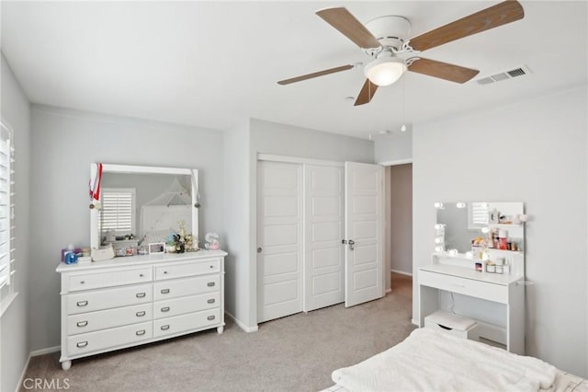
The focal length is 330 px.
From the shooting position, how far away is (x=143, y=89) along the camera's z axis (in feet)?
9.46

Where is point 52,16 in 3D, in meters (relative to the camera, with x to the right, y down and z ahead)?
(-1.30, -0.97, 1.76)

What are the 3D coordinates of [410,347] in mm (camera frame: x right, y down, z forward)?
(760, 988, 2133)

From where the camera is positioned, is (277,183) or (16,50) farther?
(277,183)

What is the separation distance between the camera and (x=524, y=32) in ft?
6.30

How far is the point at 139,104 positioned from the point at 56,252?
5.78 feet

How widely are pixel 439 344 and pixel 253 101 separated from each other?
256cm

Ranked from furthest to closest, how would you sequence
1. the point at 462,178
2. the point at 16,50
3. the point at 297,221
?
the point at 297,221 → the point at 462,178 → the point at 16,50

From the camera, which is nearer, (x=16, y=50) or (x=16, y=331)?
(x=16, y=50)

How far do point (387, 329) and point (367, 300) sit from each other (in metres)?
1.00

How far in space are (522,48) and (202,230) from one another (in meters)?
3.75

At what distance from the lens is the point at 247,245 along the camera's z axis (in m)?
3.84

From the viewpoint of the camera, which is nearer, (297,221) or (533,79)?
(533,79)

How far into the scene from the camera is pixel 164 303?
346 cm

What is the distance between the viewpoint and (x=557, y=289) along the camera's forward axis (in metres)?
2.93

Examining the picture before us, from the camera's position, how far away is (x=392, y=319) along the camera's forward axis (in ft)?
13.6

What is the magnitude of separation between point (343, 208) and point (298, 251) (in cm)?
98

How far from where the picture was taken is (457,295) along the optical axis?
370 centimetres

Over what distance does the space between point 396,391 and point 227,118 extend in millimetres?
3151

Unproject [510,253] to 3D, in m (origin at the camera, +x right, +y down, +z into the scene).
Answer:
(2.12, 0.56, 3.19)

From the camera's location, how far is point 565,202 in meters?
2.88

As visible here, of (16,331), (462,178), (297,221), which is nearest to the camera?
(16,331)

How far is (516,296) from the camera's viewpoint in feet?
9.75
